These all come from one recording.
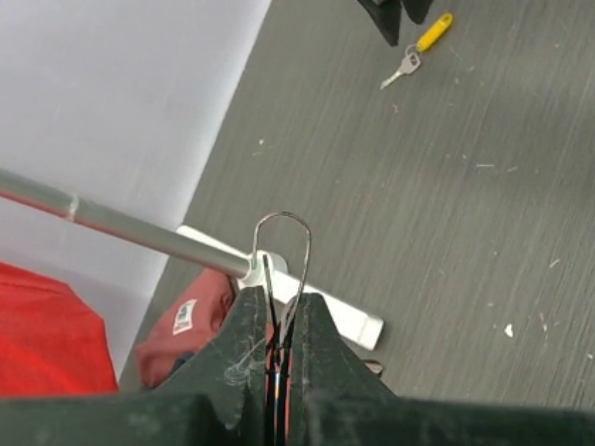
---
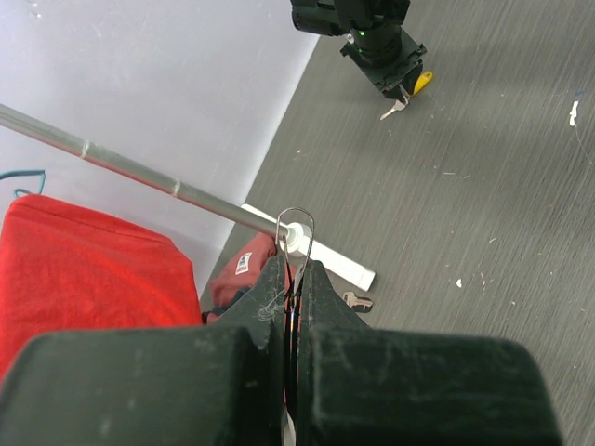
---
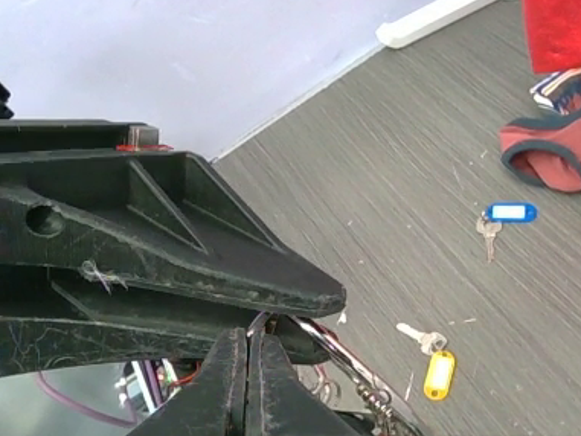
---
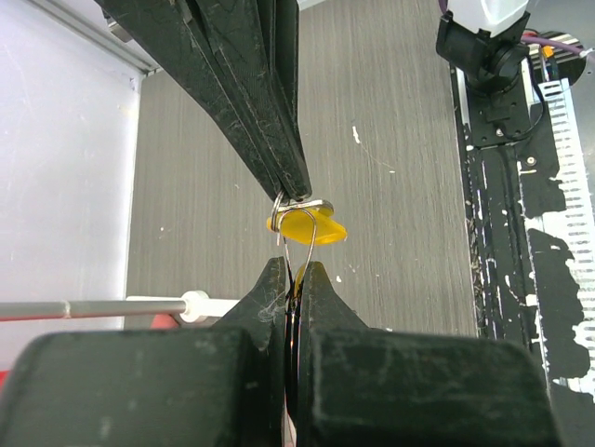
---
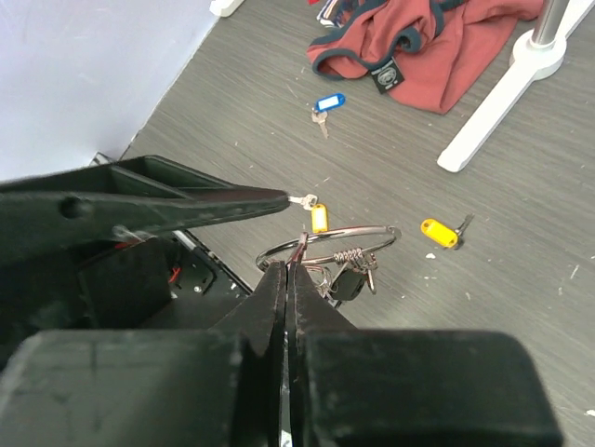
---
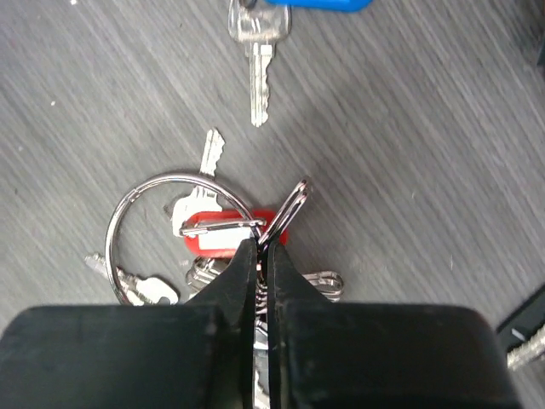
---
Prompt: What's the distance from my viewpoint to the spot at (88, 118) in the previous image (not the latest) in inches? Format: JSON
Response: {"result_in": 27.8}

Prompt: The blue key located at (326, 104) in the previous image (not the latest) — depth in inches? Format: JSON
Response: {"result_in": 22.6}

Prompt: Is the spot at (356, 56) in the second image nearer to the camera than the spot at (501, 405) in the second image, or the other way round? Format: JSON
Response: {"result": "spot at (501, 405) in the second image"}

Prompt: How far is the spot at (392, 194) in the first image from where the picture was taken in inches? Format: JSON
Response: {"result_in": 22.6}

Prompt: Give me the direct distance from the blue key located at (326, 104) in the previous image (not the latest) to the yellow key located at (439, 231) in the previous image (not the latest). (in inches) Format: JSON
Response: {"result_in": 10.4}

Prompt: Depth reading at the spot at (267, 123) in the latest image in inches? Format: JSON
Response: {"result_in": 5.7}

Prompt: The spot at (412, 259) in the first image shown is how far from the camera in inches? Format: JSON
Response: {"result_in": 21.1}

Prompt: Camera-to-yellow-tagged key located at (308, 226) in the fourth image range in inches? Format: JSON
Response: {"result_in": 5.5}

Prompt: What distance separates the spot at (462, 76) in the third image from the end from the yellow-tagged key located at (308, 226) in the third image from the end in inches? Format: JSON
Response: {"result_in": 19.8}

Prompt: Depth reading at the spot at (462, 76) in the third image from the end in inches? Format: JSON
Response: {"result_in": 20.8}

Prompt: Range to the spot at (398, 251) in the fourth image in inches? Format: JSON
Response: {"result_in": 21.0}

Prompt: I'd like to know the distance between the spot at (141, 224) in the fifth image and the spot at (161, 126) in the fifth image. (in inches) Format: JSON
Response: {"result_in": 25.3}

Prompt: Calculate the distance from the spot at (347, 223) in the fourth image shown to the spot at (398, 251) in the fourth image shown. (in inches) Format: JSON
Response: {"result_in": 3.6}

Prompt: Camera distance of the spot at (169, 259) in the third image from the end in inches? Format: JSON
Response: {"result_in": 29.8}

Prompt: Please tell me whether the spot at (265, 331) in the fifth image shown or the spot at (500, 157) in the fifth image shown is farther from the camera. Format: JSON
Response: {"result": "spot at (500, 157) in the fifth image shown"}

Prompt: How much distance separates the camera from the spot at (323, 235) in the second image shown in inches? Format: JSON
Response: {"result_in": 24.6}

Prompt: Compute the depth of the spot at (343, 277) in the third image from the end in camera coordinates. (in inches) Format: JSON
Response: {"result_in": 22.3}

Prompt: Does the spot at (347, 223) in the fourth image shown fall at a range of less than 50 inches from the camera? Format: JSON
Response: {"result": true}

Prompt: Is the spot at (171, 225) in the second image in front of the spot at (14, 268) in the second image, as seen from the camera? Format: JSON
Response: {"result": false}

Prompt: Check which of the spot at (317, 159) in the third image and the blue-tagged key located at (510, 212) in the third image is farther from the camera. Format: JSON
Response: {"result": "spot at (317, 159) in the third image"}

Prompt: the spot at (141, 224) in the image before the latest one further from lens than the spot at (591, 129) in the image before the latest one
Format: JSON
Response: {"result": false}

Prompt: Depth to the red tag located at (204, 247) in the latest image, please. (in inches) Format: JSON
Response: {"result_in": 6.2}

